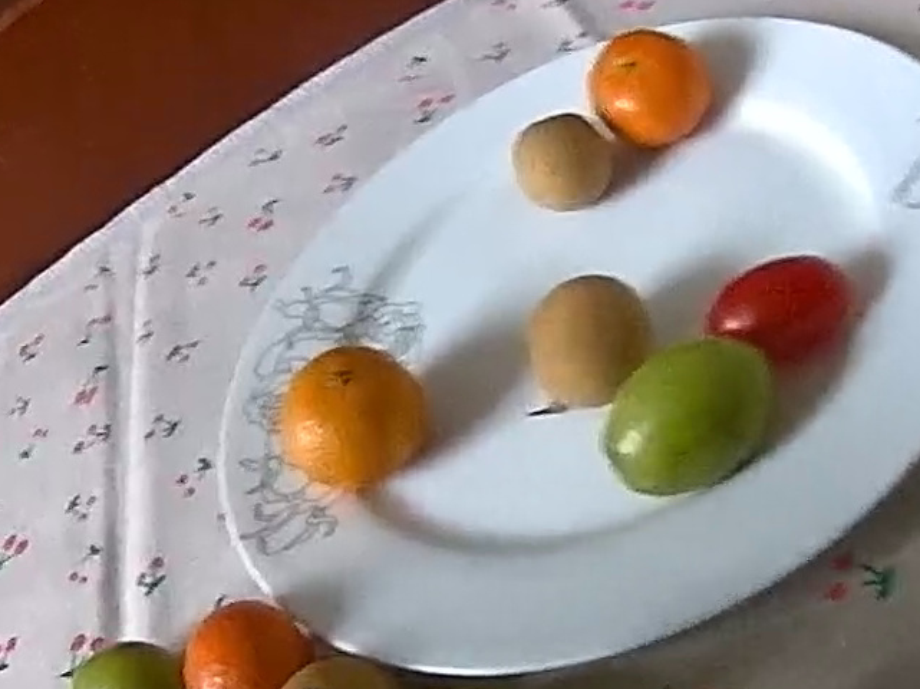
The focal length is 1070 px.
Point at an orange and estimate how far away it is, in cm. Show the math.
Position in the image: (352, 416)
Opposite edges: (299, 471), (403, 367)
Size in the image = sqrt((403 - 299)^2 + (471 - 367)^2) = 147 px
Physical size: about 3.4 cm
Distance from the camera = focal length * physical size / size in the image = 1070 * 3.4 / 147 = 24.7 cm
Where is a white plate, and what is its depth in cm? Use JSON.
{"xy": [503, 553], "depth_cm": 22.5}
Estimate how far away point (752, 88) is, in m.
0.275
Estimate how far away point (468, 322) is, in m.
0.279
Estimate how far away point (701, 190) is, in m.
0.268
